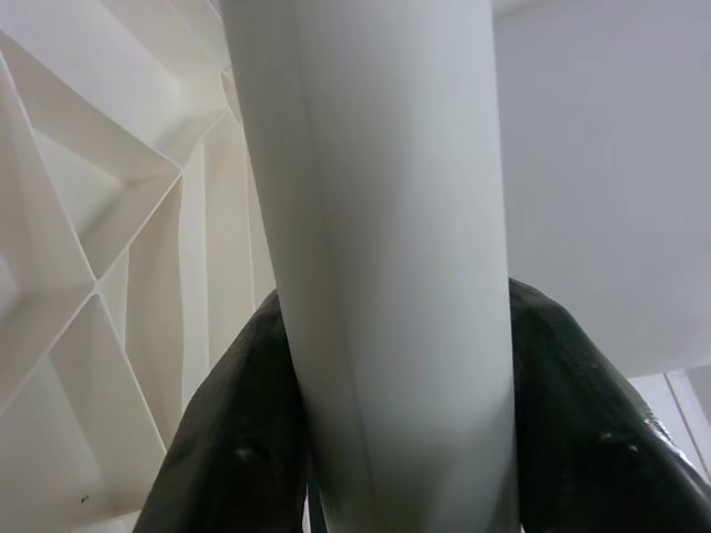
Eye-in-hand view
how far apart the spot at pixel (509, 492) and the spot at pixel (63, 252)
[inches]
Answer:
6.7
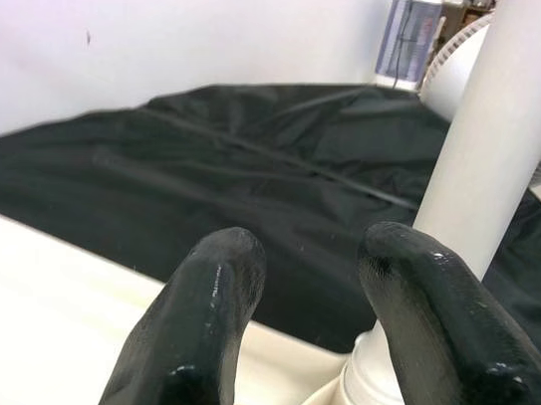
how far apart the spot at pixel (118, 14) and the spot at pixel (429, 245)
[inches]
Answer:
23.9
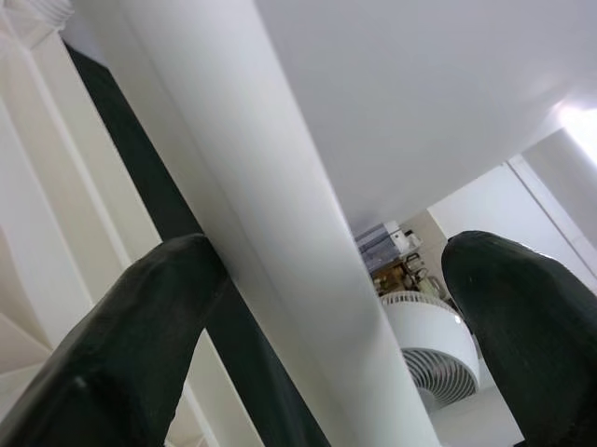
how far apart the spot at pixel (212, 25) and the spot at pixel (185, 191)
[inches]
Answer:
1.4
